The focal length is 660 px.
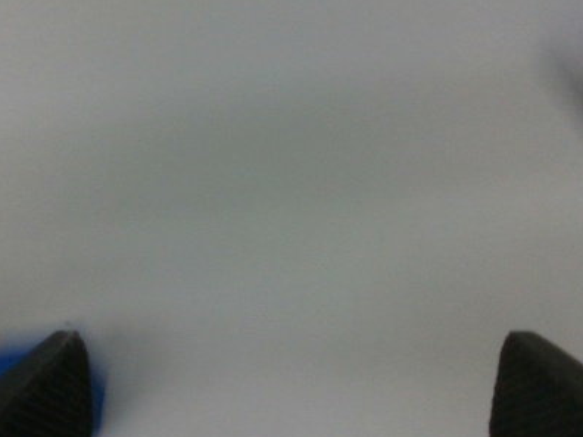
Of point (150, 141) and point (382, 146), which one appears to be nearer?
point (382, 146)

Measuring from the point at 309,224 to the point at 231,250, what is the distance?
6.1 centimetres

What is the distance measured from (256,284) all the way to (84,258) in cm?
14.0

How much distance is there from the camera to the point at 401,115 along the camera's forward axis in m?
0.589

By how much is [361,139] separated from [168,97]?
0.215 meters

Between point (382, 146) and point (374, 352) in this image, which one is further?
point (382, 146)

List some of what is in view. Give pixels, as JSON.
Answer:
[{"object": "blue cube", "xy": [6, 356]}]

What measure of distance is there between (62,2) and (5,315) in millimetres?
299

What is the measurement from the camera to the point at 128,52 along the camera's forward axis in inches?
24.90

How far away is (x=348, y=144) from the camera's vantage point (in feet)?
1.854

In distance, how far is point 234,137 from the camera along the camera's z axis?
1.962ft

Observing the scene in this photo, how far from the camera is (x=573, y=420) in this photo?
9.5cm

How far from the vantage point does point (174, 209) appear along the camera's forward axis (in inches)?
20.77

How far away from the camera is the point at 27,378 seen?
9.4cm

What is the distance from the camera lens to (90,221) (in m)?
0.531

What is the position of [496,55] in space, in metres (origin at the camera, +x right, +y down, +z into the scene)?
(0.197, -0.157, 0.655)

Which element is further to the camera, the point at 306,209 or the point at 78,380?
the point at 306,209

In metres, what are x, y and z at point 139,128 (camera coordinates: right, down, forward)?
(-0.147, -0.087, 0.631)
